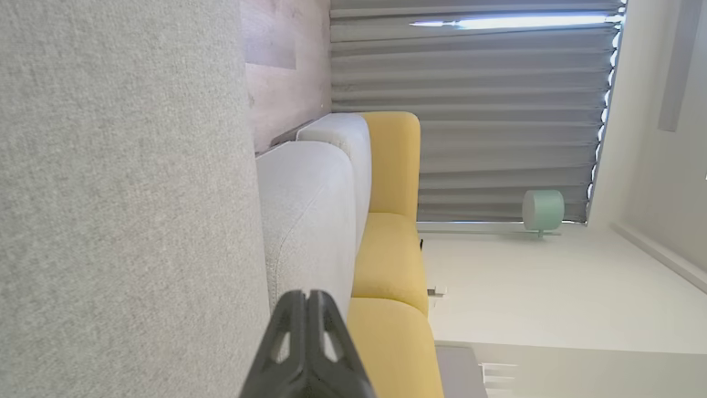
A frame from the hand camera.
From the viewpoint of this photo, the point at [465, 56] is three hundred fifty-eight centimetres away.
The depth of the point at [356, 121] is two hundred forty-eight centimetres.
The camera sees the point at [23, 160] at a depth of twelve centimetres.
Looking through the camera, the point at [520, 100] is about three hundred sixty-two centimetres away.
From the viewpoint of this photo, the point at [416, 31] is three hundred fifty-six centimetres away.
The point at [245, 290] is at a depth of thirty-two centimetres.
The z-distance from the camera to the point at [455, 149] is three hundred seventy-three centimetres.
